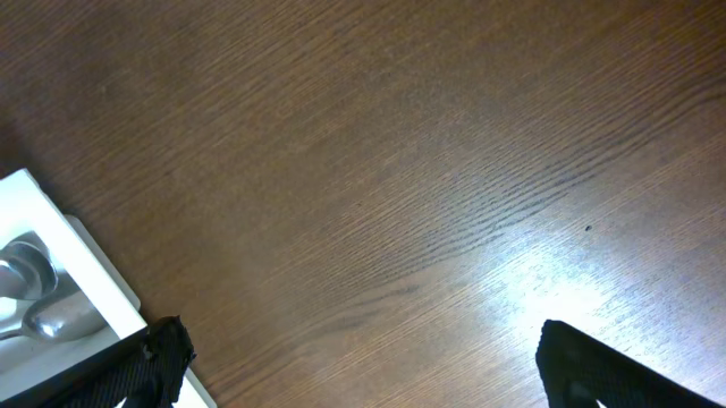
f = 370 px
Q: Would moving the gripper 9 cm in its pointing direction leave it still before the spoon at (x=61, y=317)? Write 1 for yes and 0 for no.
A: 1
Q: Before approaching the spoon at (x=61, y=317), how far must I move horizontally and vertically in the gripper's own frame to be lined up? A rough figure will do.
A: left: 20 cm, down: 10 cm
